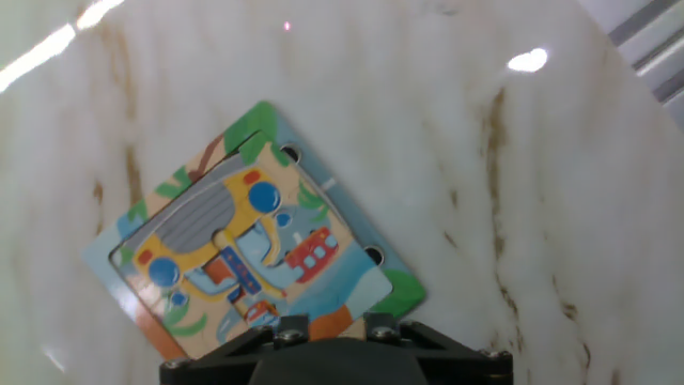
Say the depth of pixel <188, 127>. 28.4 centimetres.
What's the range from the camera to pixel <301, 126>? 27.9 centimetres.
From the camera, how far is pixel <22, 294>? 29.4 centimetres.
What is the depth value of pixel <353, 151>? 27.8 centimetres.
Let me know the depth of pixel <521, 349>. 27.6 centimetres.
